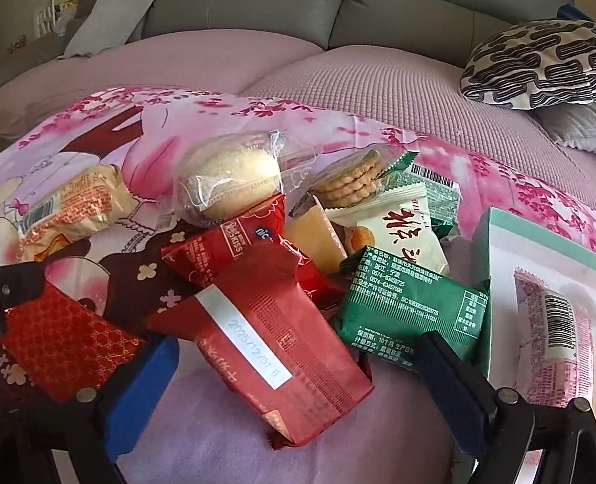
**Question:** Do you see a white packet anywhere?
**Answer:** yes

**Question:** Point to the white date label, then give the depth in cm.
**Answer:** (x=244, y=336), 9.2 cm

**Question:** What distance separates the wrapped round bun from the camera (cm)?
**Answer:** 15.1

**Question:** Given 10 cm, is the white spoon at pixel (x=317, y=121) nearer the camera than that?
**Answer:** no white spoon visible

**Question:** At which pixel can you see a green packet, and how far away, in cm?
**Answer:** (x=411, y=301), 11.5 cm

